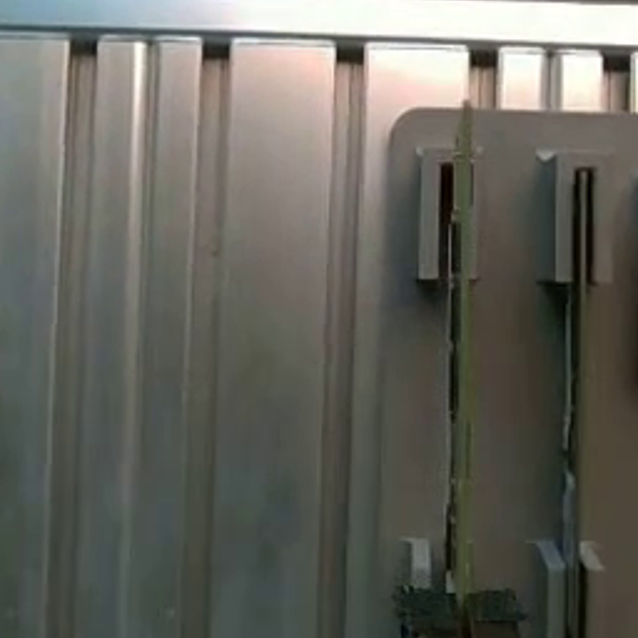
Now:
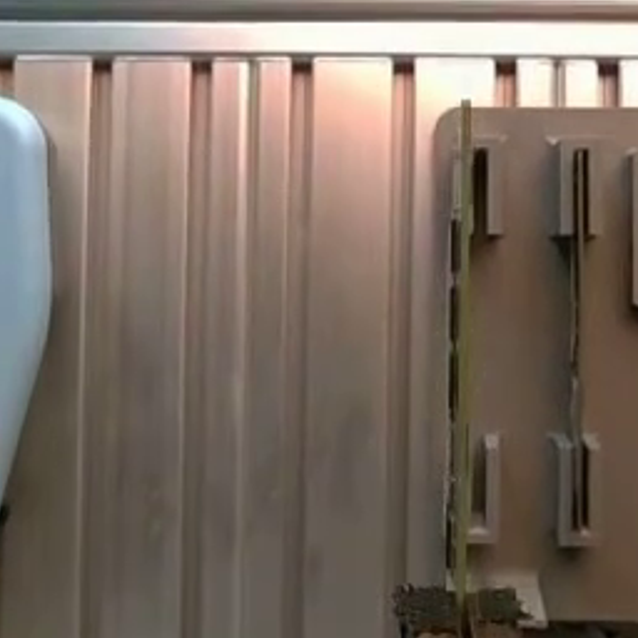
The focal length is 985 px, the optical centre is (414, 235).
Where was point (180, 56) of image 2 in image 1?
[56, 32]
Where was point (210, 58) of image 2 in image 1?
[96, 36]
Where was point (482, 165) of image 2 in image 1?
[448, 185]
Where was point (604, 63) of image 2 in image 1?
[611, 55]
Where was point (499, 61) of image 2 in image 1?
[475, 49]
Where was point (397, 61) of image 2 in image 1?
[342, 46]
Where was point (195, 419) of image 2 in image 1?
[66, 513]
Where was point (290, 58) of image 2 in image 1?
[201, 39]
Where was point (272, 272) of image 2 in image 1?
[172, 320]
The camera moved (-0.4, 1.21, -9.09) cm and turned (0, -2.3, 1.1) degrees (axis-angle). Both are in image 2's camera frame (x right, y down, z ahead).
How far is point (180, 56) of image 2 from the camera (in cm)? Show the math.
In image 1: (56, 32)
Lens distortion: small
Without the rotation = (56, 32) rotated by (0, 2.3, -1.1) degrees = (96, 41)
Shift in x = 96 − 180 = -84 px
Pixels from centre = 96 − 414 = -318 px
Depth = (focal length × move right − pixels from centre × move ahead) / shift = (985 × (-0.4) − (-318) × (-9.09)) / (-84) = (-394 − 2890.62) / (-84) = -3284.62 / (-84) = 39.1 cm
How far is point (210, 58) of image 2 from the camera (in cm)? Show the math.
In image 1: (96, 36)
Lens distortion: small
Without the rotation = (96, 36) rotated by (0, 2.3, -1.1) degrees = (135, 44)
Shift in x = 135 − 210 = -75 px
Pixels from centre = 135 − 414 = -279 px
Depth = (focal length × move right − pixels from centre × move ahead) / shift = (985 × (-0.4) − (-279) × (-9.09)) / (-75) = (-394 − 2536.11) / (-75) = -2930.11 / (-75) = 39.1 cm
